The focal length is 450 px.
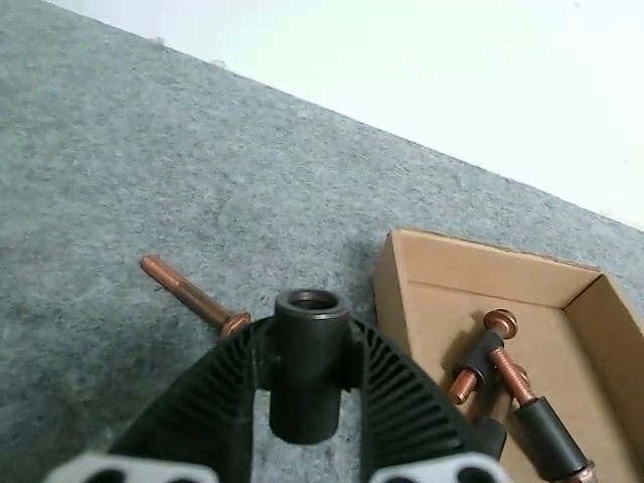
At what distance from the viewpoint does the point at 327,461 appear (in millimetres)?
198

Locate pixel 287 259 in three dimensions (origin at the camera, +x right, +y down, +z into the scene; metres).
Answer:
(-0.029, 0.011, 0.281)

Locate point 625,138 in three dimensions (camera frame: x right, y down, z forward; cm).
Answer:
(25.9, -9.2, 40.5)

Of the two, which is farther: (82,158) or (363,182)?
(363,182)

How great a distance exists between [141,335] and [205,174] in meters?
0.136

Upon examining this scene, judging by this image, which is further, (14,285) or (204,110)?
(204,110)

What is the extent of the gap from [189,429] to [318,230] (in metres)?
0.231

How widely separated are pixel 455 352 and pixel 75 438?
19.1 cm

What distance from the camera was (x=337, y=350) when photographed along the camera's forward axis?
0.388 ft

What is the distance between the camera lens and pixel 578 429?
0.249 meters

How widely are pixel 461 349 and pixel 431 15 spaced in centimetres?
27.6

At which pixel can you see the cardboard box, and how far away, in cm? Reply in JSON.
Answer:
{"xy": [473, 264], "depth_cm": 28.8}

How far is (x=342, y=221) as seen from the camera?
32.4 cm

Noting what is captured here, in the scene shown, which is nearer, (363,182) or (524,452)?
(524,452)

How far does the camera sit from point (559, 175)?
0.439 metres

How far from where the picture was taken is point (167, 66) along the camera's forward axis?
41.2cm

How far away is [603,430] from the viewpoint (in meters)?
0.253

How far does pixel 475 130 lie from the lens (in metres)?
0.429
